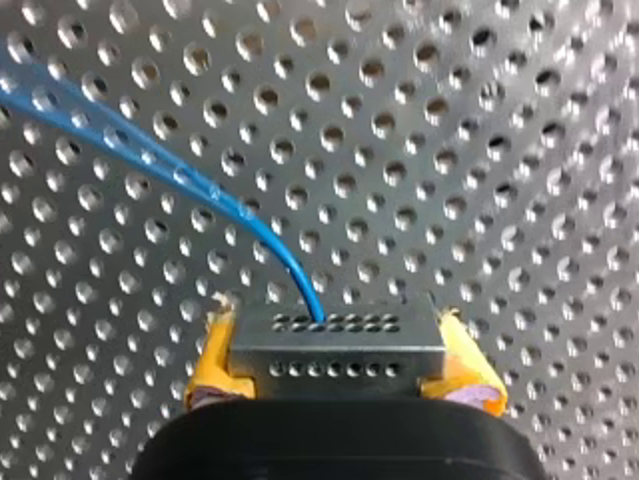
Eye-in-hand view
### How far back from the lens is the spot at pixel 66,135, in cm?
Estimated at 23.3 cm.

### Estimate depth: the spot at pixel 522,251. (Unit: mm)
Maybe 247 mm.

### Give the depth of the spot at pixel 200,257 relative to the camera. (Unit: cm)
Its depth is about 25.3 cm.

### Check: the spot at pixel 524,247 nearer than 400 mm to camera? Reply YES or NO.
YES

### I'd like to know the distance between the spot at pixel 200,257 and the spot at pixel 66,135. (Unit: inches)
It's about 2.7 in.

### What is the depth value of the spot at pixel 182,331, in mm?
270 mm, roughly.

